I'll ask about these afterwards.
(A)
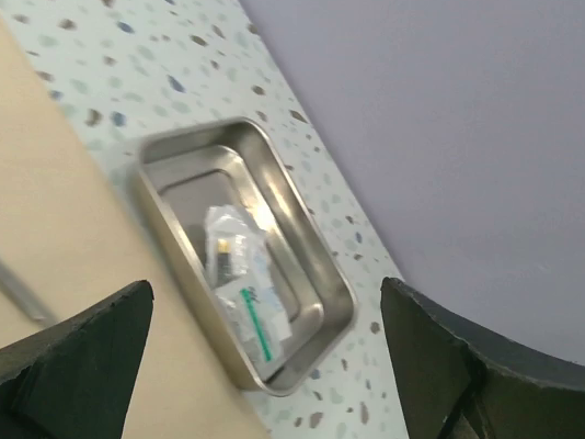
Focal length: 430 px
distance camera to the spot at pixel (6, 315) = 270 mm
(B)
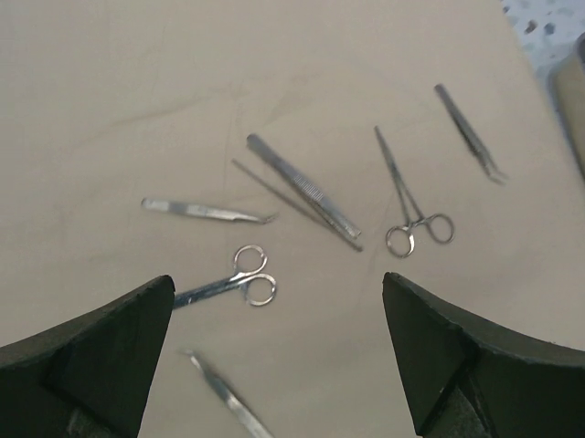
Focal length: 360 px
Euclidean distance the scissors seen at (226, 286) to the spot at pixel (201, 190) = 87 mm
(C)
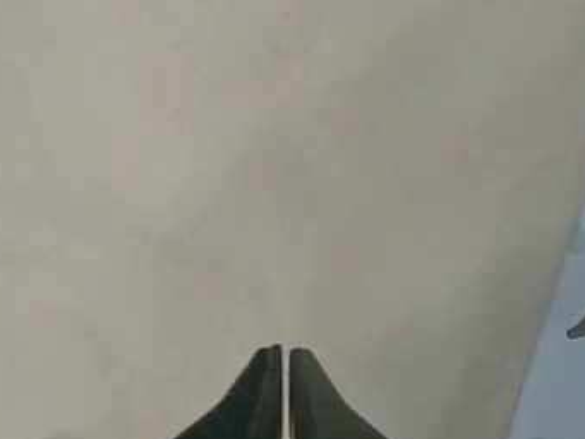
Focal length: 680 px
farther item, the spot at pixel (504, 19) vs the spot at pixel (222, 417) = The spot at pixel (504, 19)
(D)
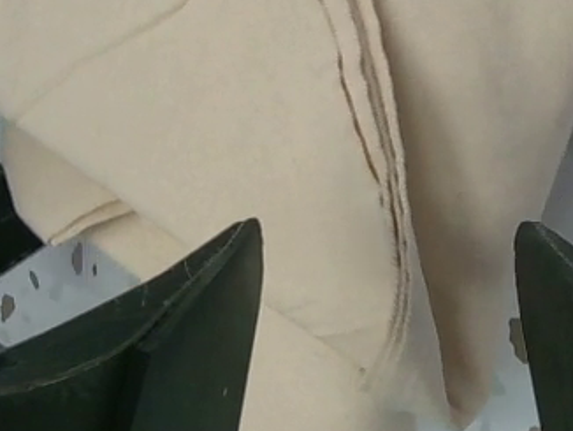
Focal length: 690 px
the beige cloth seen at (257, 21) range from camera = 211 mm
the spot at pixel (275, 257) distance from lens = 220 mm
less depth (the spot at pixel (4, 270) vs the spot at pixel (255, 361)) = The spot at pixel (255, 361)
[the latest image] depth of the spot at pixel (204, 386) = 108 mm
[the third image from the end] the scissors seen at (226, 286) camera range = 297 mm
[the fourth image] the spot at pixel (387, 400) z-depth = 208 mm
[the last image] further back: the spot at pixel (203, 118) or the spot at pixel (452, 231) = The spot at pixel (203, 118)
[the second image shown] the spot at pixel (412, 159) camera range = 338 mm
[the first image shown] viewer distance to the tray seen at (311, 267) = 464 mm
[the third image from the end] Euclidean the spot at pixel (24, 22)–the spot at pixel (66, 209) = 194 mm
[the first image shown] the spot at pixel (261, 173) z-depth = 461 mm
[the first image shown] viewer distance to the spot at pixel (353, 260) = 541 mm
